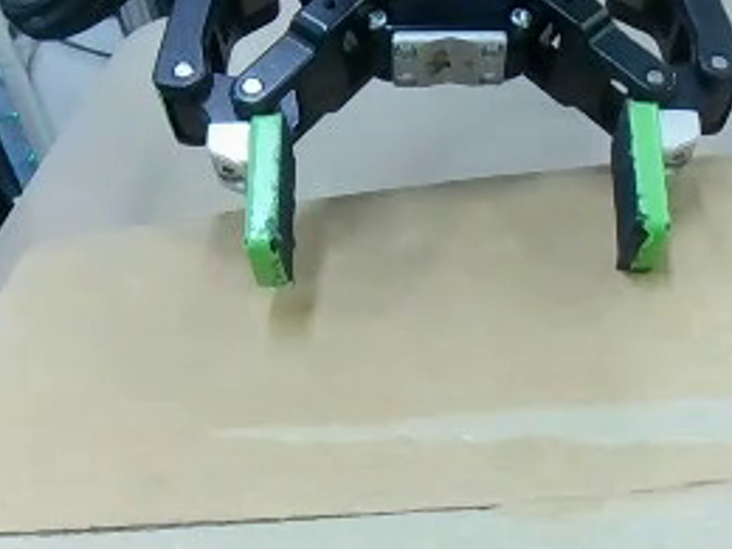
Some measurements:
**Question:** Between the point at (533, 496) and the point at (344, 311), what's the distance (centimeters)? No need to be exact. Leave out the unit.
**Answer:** 10

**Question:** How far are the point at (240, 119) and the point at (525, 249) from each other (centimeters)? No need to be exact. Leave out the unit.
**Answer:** 9

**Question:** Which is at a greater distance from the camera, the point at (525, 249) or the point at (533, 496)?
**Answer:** point at (525, 249)

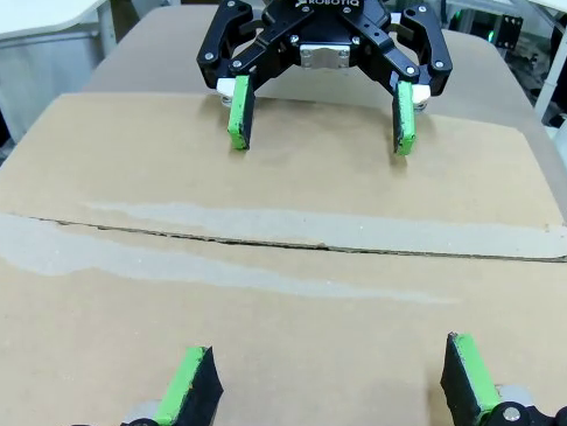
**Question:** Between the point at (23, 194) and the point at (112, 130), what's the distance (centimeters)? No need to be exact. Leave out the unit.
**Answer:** 7

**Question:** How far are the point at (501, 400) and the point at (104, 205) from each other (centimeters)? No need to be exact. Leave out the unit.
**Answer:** 21

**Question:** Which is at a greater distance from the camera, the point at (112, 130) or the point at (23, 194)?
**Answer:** point at (112, 130)

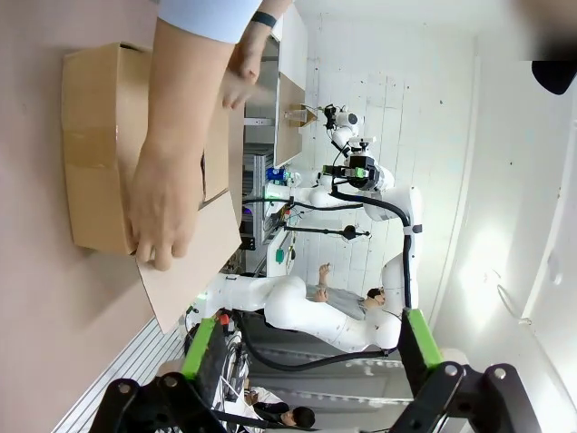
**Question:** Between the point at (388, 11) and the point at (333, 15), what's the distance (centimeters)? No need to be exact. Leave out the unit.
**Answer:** 51

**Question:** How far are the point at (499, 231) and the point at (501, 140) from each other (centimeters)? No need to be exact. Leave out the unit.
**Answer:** 71

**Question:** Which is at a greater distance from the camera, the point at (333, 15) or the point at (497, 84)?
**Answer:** point at (333, 15)

